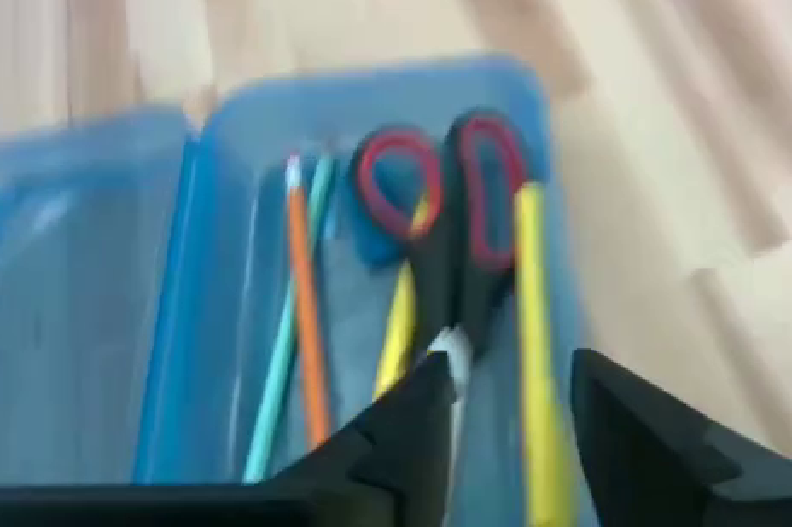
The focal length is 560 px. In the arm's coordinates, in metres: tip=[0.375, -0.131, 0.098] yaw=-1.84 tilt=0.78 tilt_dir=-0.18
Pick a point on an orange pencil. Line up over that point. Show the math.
Orange pencil: pixel (304, 309)
Spot straight below the gripper: (513, 447)
Gap right in the picture ~ -0.081 m
Gap up in the picture ~ 0.054 m
Picture right, in the arm's axes = (cos(yaw), sin(yaw)) = (cos(-1.84), sin(-1.84)) = (-0.266, -0.964)
Picture up, in the arm's axes = (-sin(yaw), cos(yaw)) = (0.964, -0.266)
Move = gap right * picture right + gap up * picture up = -0.081 * (-0.266, -0.964) + 0.054 * (0.964, -0.266) = (0.074, 0.064) m
New position = tip + move = (0.375, -0.131) + (0.074, 0.064) = (0.449, -0.067) m
Distance to move = sqrt(0.074**2 + 0.064**2) = 0.098 m
Lined up before the move (within 0.02 m)? 0.098 >= 0.02, so no
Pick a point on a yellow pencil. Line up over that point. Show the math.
Yellow pencil: pixel (536, 394)
Spot straight below the gripper: (513, 447)
Gap right in the picture ~ 0.009 m
Gap up in the picture ~ 0.016 m
Picture right, in the arm's axes = (cos(yaw), sin(yaw)) = (cos(-1.84), sin(-1.84)) = (-0.266, -0.964)
Picture up, in the arm's axes = (-sin(yaw), cos(yaw)) = (0.964, -0.266)
Move = gap right * picture right + gap up * picture up = 0.009 * (-0.266, -0.964) + 0.016 * (0.964, -0.266) = (0.013, -0.013) m
New position = tip + move = (0.375, -0.131) + (0.013, -0.013) = (0.388, -0.144) m
Distance to move = sqrt(0.013**2 + (-0.013)**2) = 0.018 m
Lined up before the move (within 0.02 m)? 0.018 < 0.02, so yes
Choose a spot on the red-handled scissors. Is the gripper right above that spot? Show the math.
Red-handled scissors: pixel (446, 174)
Spot straight below the gripper: (513, 447)
Gap right in the picture ~ -0.023 m
Gap up in the picture ~ 0.105 m
Picture right, in the arm's axes = (cos(yaw), sin(yaw)) = (cos(-1.84), sin(-1.84)) = (-0.266, -0.964)
Picture up, in the arm's axes = (-sin(yaw), cos(yaw)) = (0.964, -0.266)
Move = gap right * picture right + gap up * picture up = -0.023 * (-0.266, -0.964) + 0.105 * (0.964, -0.266) = (0.107, -0.006) m
New position = tip + move = (0.375, -0.131) + (0.107, -0.006) = (0.482, -0.137) m
Distance to move = sqrt(0.107**2 + (-0.006)**2) = 0.107 m
Lined up (within 0.02 m)? 0.107 >= 0.02, so no
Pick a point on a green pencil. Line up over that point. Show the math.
Green pencil: pixel (277, 388)
Spot straight below the gripper: (513, 447)
Gap right in the picture ~ -0.092 m
Gap up in the picture ~ 0.023 m
Picture right, in the arm's axes = (cos(yaw), sin(yaw)) = (cos(-1.84), sin(-1.84)) = (-0.266, -0.964)
Picture up, in the arm's axes = (-sin(yaw), cos(yaw)) = (0.964, -0.266)
Move = gap right * picture right + gap up * picture up = -0.092 * (-0.266, -0.964) + 0.023 * (0.964, -0.266) = (0.047, 0.083) m
New position = tip + move = (0.375, -0.131) + (0.047, 0.083) = (0.422, -0.048) m
Distance to move = sqrt(0.047**2 + 0.083**2) = 0.095 m
Lined up before the move (within 0.02 m)? 0.095 >= 0.02, so no
